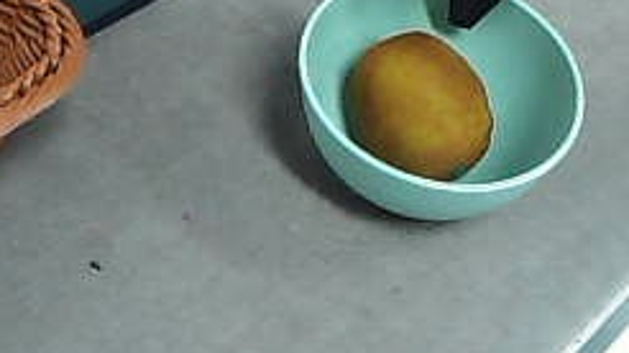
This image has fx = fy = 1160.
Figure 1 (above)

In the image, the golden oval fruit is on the right.
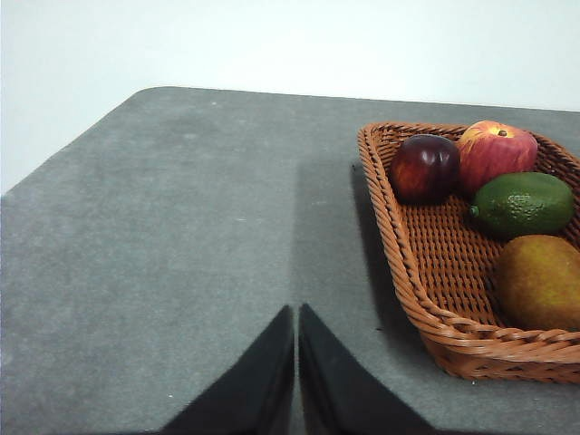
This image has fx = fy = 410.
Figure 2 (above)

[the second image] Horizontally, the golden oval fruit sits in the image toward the right.
